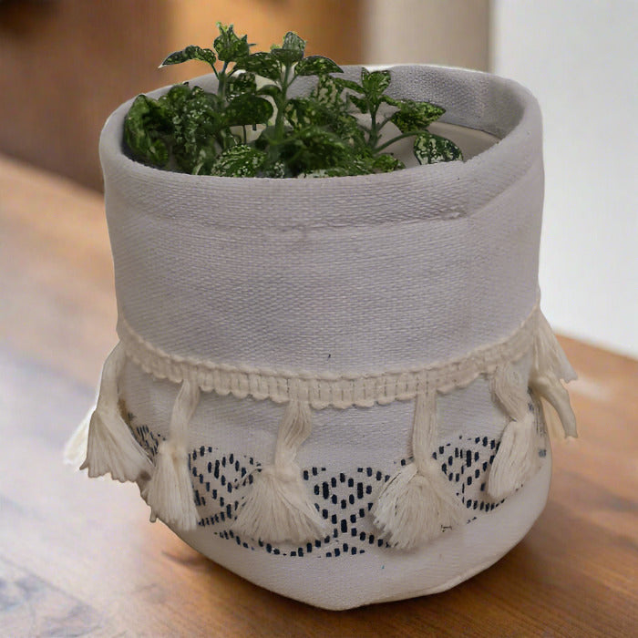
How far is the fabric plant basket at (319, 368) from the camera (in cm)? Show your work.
Opposite edges: (394, 64), (394, 601)
Real size ≈ 16.7 cm
Size in the image = 601 - 64 = 537 px
Focal length ≈ 2040 px
Depth = focal length × real size / size in the image = 2040 × 16.7 / 537 = 63.4 cm
